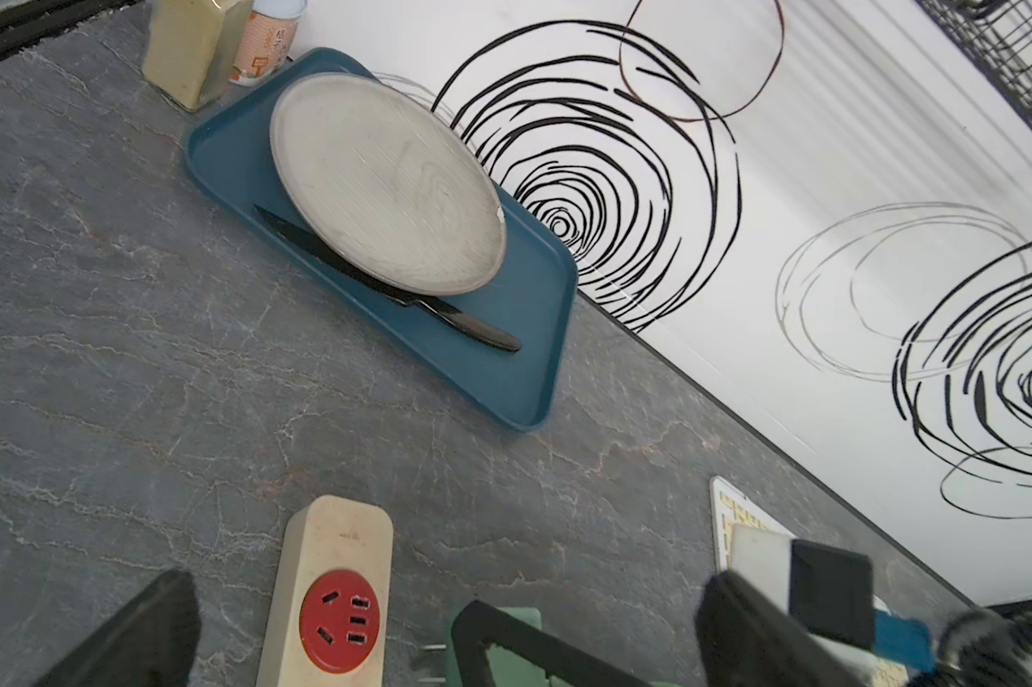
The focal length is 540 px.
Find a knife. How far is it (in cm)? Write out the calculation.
Location: (291, 231)
Opposite edges: (262, 220), (516, 351)
Apparent size = sqrt((516 - 262)^2 + (351 - 220)^2) = 286 px
Physical size ≈ 20.4 cm
Distance from the camera = focal length * physical size / apparent size = 540 * 20.4 / 286 = 38.5 cm
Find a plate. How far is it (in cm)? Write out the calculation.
Location: (388, 187)
Opposite edges: (289, 87), (485, 282)
Apparent size = sqrt((485 - 289)^2 + (282 - 87)^2) = 276 px
Physical size ≈ 19.9 cm
Distance from the camera = focal length * physical size / apparent size = 540 * 19.9 / 276 = 38.9 cm
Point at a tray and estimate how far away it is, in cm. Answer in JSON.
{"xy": [524, 303], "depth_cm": 46.5}
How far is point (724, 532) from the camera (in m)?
0.455
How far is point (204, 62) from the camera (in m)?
0.344
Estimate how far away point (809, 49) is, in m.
0.409
